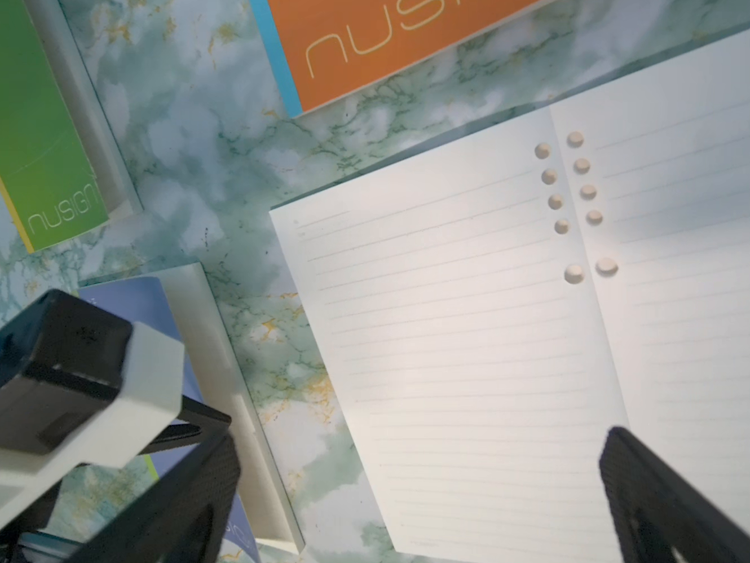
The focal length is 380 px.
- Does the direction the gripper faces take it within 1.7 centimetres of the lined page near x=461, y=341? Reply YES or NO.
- NO.
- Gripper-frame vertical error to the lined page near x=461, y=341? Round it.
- Go 0.03 metres down.
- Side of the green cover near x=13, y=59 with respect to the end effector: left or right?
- Left, as far as I can tell.
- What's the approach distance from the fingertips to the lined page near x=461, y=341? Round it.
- 0.08 metres along the approach axis.
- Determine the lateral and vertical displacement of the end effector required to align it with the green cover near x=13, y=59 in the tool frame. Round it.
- You'd move 0.25 metres left and 0.07 metres up.
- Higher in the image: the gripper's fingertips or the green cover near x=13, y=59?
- In the image, the green cover near x=13, y=59 appears higher than the gripper's fingertips.
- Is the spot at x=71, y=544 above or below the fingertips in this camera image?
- In the camera image, the spot at x=71, y=544 is below the fingertips.
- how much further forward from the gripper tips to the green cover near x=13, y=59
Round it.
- I'd say 0.19 metres.
